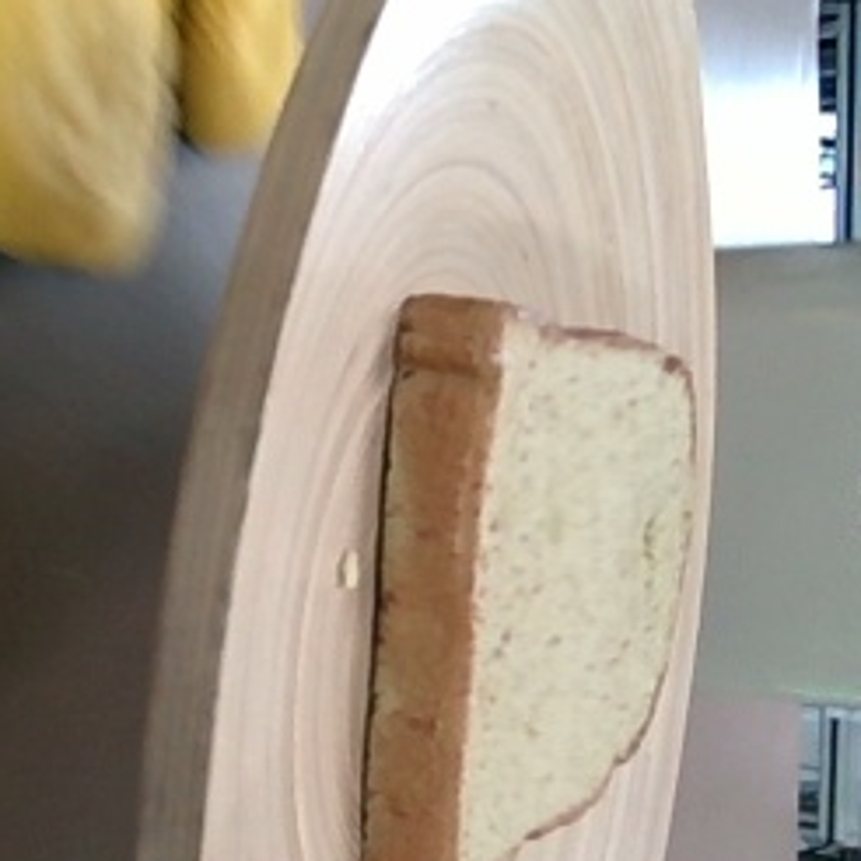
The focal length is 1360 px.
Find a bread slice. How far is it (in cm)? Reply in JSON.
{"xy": [540, 439], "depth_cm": 23.4}
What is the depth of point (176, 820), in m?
0.135
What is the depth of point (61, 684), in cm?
30.9
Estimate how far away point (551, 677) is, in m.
0.255
